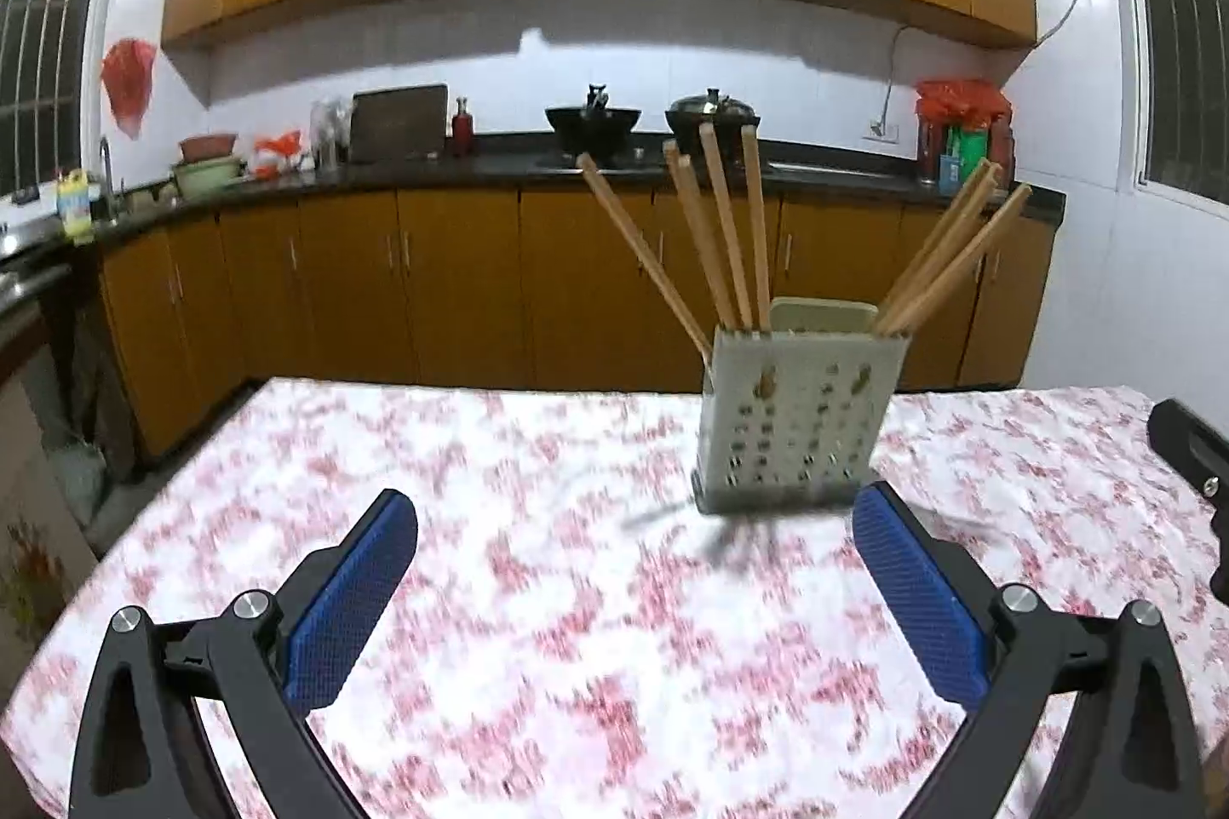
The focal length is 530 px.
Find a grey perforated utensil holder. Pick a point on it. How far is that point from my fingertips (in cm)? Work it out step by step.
Where the fingertips would meet: pixel (634, 476), depth ≈ 13.1 cm
Grey perforated utensil holder: pixel (795, 403), depth ≈ 33.3 cm
Ahead = object depth - fingertip depth = 33.3 - 13.1 = 20.2 cm
Right of the fingertips ≈ 10.5 cm
Down from the fingertips ≈ 0.7 cm
Total distance = √(ahead² + right² + down²) = √(20.2² + 10.5² + 0.7²) = 22.8 cm
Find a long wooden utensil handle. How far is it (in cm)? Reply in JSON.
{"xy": [1003, 222], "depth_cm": 24.6}
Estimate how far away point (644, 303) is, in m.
1.582
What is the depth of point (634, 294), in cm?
157.0
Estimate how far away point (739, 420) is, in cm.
33.6
